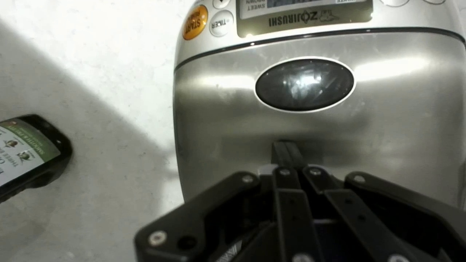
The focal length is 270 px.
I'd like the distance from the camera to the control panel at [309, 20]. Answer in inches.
about 6.5 inches
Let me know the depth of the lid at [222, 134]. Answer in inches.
about 7.4 inches
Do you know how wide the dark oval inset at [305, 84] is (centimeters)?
about 3.2 centimeters
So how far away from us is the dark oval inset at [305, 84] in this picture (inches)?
about 6.5 inches
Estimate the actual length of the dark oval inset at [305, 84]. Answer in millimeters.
about 60 millimeters
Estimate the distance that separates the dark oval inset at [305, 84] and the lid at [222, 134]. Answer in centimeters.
about 6.6 centimeters
